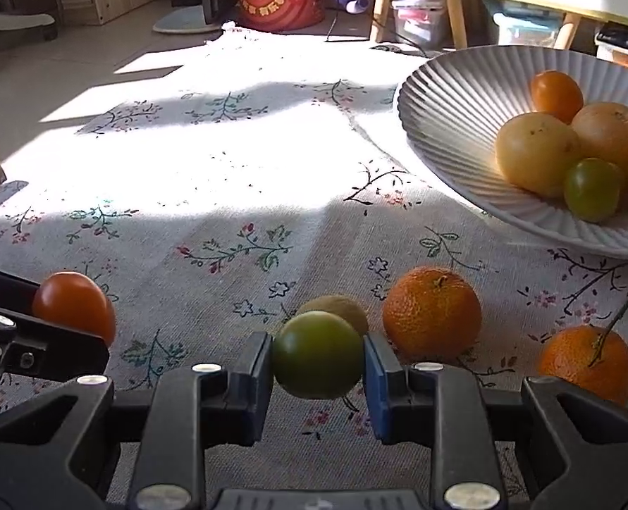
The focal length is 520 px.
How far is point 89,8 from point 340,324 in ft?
5.931

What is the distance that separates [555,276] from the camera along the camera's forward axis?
0.223 metres

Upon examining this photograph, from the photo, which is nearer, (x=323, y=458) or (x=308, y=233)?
(x=323, y=458)

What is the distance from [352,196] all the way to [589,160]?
0.119 m

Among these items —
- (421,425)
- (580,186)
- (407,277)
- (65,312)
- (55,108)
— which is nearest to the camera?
(421,425)

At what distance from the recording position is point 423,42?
1.190 metres

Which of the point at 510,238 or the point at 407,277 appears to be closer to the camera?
the point at 407,277

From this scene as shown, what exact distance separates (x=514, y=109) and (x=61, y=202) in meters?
0.278

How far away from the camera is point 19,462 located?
0.192 feet

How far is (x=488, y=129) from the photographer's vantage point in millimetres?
290

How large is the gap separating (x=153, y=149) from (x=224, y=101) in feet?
0.230

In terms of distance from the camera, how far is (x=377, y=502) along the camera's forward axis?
55 millimetres

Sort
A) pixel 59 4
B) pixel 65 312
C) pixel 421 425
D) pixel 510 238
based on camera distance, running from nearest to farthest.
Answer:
pixel 421 425, pixel 65 312, pixel 510 238, pixel 59 4

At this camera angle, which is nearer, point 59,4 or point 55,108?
point 55,108

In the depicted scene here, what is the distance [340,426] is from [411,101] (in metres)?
0.178

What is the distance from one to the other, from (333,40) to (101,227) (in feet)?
3.734

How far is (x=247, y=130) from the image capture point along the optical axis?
12.61 inches

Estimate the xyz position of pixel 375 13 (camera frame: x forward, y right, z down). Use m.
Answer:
(1.174, 0.149, -0.586)

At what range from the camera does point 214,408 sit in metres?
0.092

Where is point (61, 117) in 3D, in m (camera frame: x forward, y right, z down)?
(1.071, -0.577, -0.306)

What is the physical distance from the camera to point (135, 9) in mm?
1651

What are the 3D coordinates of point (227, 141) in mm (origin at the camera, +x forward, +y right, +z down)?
(314, -53, -69)

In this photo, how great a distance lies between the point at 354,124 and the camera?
312mm
